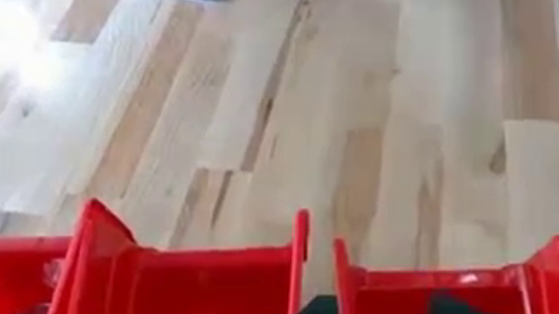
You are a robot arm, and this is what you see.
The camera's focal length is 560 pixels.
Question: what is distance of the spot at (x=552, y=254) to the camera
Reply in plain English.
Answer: Seen from the camera, the spot at (x=552, y=254) lies at a depth of 0.246 m.

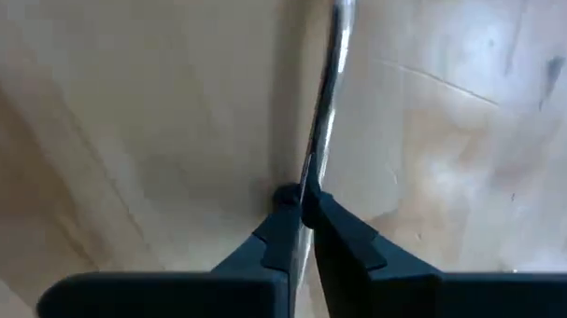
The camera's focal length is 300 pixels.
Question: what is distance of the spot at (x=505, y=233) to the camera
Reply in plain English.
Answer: Seen from the camera, the spot at (x=505, y=233) lies at a depth of 0.162 m.

